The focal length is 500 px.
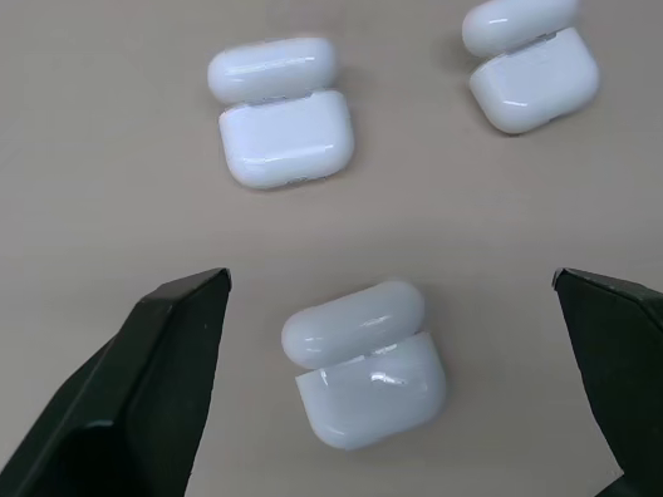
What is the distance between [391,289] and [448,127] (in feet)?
0.25

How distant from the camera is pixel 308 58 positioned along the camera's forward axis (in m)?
0.17

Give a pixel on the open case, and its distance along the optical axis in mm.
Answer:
(366, 364), 158 mm

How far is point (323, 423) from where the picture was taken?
0.511 feet

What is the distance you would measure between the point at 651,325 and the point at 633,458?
2.0 cm

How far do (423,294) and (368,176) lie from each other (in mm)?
50

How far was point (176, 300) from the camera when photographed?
0.247ft

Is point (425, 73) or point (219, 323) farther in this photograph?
point (425, 73)

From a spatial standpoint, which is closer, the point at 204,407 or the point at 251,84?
the point at 204,407

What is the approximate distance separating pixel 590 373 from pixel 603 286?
15 millimetres

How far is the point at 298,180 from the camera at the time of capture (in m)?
0.18

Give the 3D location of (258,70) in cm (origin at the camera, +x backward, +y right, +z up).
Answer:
(-17.2, -2.5, 6.1)

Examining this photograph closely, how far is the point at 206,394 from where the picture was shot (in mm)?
81

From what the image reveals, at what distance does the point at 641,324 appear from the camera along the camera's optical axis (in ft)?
0.24

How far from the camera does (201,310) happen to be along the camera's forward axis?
0.270ft

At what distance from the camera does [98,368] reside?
6.4 cm

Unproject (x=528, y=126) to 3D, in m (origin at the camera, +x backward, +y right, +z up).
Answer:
(-0.188, 0.076, 0.047)
